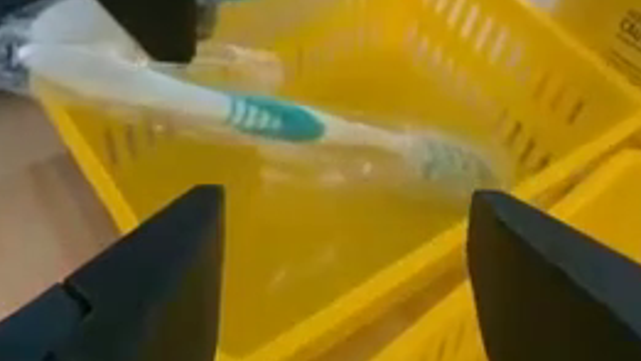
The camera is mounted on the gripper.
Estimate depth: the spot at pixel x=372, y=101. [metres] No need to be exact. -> approximately 0.30 m
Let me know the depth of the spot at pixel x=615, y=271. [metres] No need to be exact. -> approximately 0.08 m
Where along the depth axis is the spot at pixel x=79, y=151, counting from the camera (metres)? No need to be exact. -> approximately 0.21 m
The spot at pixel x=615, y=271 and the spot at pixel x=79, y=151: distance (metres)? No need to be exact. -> approximately 0.16 m
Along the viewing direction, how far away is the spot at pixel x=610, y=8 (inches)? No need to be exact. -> approximately 9 in
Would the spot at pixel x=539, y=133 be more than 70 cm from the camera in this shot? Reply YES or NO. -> NO
